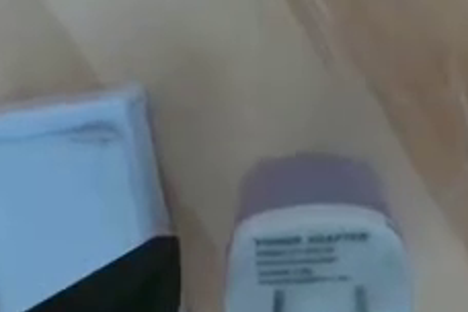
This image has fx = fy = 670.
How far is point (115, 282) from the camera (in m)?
0.087
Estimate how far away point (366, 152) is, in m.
0.135
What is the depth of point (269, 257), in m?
0.105
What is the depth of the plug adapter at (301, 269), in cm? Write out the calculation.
Actual size ≈ 2.9 cm
Opposite edges: (226, 269), (411, 269)
Size in the image = 411 - 226 = 185 px
Depth = focal length × actual size / size in the image = 670 × 2.9 / 185 = 10.5 cm
